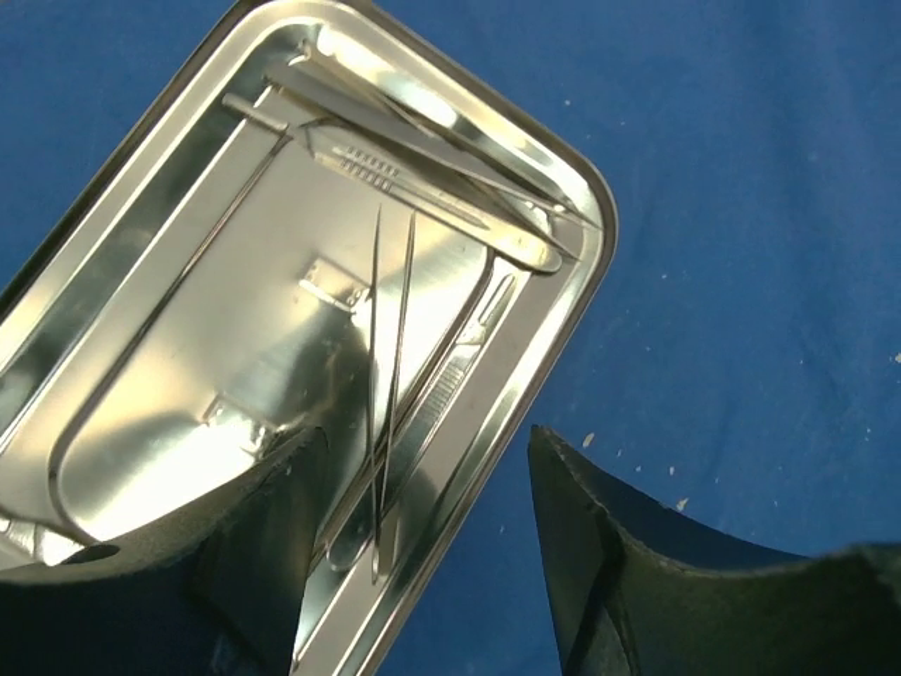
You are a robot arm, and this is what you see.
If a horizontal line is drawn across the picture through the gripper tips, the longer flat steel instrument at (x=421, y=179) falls above it.
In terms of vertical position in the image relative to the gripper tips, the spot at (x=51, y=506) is further down.
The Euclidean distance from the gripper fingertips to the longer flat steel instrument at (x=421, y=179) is 4.0 inches.
